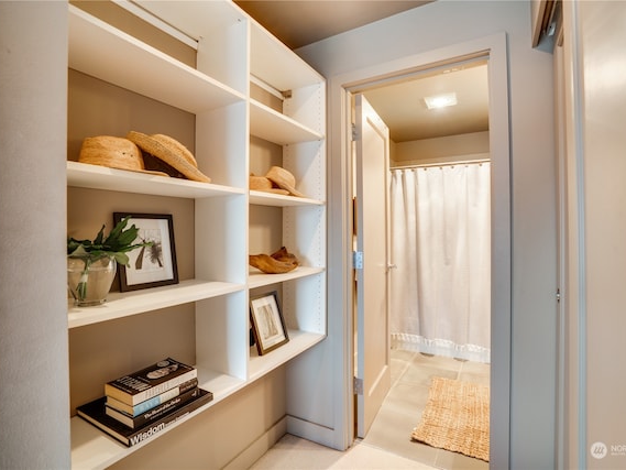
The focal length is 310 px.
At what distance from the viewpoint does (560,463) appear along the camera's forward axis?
1165mm

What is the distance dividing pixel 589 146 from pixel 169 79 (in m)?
1.22

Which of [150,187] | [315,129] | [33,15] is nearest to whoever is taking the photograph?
[33,15]

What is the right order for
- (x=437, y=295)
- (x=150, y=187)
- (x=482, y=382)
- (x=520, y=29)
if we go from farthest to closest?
(x=437, y=295) > (x=482, y=382) > (x=520, y=29) > (x=150, y=187)

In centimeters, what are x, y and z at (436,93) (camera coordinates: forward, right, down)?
(260, 103, -118)

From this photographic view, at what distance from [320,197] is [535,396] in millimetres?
1388

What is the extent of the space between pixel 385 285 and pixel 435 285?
1071mm

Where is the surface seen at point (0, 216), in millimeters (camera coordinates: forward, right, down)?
(481, -466, -28)

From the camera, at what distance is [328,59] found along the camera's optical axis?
6.04 ft

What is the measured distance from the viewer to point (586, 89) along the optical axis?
25.2 inches

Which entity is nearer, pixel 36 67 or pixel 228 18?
pixel 36 67

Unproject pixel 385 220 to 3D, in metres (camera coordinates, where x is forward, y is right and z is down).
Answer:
(2.38, 0.56, -0.11)

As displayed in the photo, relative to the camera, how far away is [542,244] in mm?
1332

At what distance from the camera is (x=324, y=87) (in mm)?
1817

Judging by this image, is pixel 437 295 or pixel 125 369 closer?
pixel 125 369

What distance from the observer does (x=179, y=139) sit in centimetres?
135

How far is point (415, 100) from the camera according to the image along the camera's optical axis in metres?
2.77

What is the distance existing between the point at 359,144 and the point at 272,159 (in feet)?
1.72

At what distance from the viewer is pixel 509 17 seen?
139cm

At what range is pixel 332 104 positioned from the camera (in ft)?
5.96

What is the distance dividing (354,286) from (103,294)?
133 cm

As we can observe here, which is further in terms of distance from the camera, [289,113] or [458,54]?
[289,113]

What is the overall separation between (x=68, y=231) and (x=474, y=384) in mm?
2840
